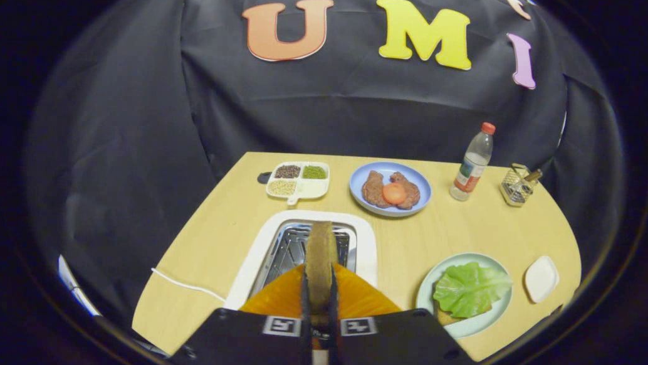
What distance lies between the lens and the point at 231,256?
0.34 meters

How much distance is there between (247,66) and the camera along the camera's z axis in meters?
0.56

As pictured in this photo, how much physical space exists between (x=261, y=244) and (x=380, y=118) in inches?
25.01

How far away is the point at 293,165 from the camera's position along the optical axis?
0.59 m

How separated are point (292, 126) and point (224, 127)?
28.5cm

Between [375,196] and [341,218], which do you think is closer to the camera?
[341,218]

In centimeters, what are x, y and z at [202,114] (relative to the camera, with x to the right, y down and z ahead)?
(-49.2, -30.8, 65.9)

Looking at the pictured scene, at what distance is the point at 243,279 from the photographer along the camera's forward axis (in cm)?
15.3

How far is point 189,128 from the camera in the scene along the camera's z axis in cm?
64.7

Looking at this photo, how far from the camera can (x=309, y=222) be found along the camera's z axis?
22.1 cm

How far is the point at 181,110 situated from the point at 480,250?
1042 mm

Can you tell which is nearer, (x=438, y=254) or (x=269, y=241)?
(x=269, y=241)

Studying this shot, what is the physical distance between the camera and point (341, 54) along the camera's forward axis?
536 millimetres

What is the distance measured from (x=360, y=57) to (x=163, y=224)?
102.5cm

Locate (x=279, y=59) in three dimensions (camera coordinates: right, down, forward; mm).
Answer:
(-154, -477, 553)

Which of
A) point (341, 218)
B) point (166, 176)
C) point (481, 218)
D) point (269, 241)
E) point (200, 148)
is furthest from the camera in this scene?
point (200, 148)

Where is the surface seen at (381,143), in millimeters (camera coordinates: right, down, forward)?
(217, -164, 722)

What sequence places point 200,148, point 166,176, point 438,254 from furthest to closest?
point 200,148, point 166,176, point 438,254

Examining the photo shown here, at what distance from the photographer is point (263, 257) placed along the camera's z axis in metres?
0.17

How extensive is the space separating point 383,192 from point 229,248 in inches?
14.48

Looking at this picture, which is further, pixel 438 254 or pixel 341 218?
pixel 438 254

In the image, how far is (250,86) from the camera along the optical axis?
612 mm

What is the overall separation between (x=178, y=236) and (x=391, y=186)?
0.53 meters
